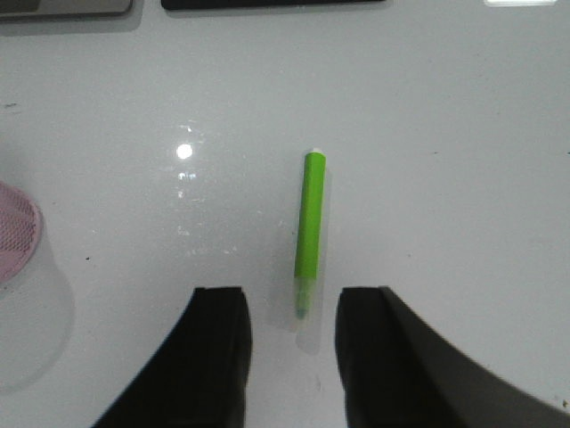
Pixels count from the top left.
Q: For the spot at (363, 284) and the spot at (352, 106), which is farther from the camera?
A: The spot at (352, 106).
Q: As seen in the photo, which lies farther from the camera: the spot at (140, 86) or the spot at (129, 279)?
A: The spot at (140, 86).
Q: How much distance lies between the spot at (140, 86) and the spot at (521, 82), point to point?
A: Roughly 0.314 metres.
